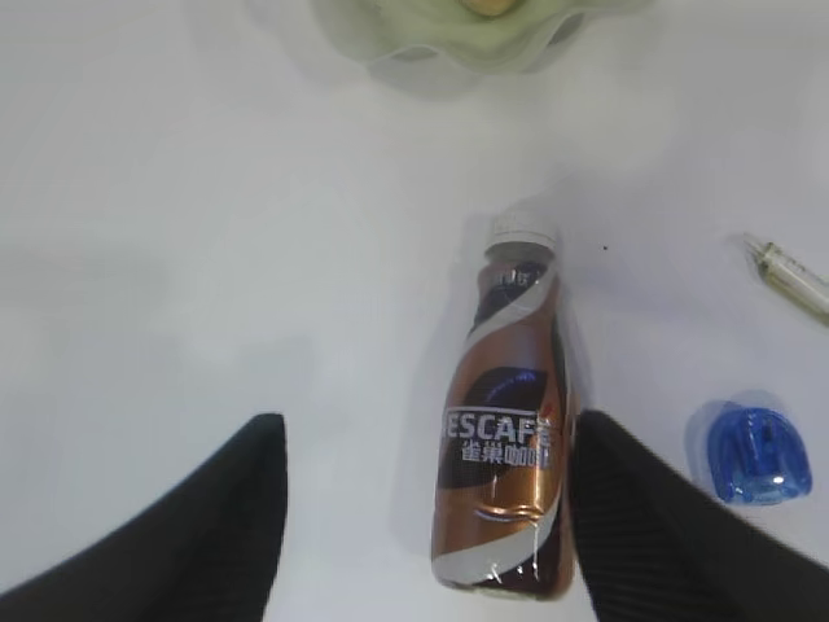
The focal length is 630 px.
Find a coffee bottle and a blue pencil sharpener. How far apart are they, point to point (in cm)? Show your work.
Coffee bottle: pixel (508, 428), depth ≈ 24.9 cm
Blue pencil sharpener: pixel (758, 454), depth ≈ 27.2 cm
Offset across the image ≈ 11.0 cm
Depth offset = 27.2 - 24.9 = 2.3 cm
Distance = √(offset across the image² + depth offset²) = √(11.0² + 2.3²) = 11.2 cm
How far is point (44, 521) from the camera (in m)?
0.327
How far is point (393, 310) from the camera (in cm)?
32.7
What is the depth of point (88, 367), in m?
0.344
